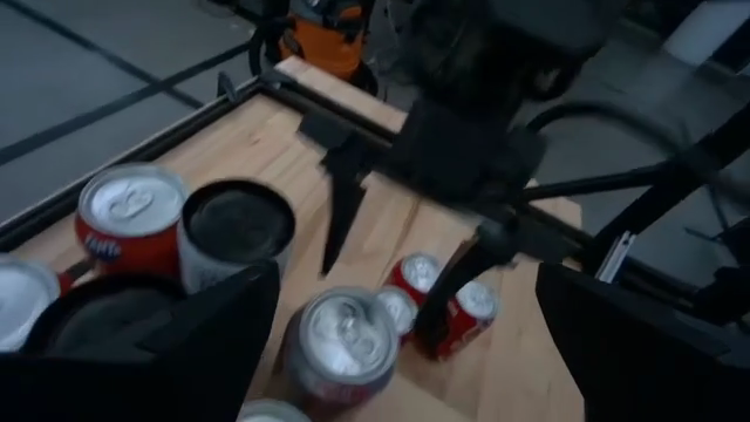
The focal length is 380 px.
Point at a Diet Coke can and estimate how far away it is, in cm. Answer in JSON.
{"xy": [340, 347], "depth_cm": 19.4}
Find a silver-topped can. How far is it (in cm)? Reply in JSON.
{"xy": [415, 271], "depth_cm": 43.7}
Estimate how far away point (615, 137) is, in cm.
325.7
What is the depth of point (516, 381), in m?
0.517
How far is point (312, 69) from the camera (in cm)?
89.0
